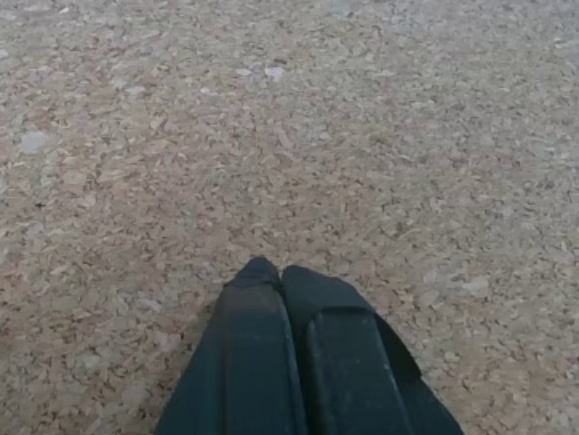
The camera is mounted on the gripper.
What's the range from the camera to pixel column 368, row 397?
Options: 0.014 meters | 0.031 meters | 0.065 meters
0.065 meters
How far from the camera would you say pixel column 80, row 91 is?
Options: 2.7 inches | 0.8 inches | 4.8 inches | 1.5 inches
4.8 inches
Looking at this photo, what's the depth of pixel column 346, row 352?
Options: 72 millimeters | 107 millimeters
72 millimeters
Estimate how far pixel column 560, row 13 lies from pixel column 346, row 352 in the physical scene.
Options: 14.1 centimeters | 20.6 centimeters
14.1 centimeters
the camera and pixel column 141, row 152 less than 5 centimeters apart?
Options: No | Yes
No
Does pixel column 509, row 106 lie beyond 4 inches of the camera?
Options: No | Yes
Yes
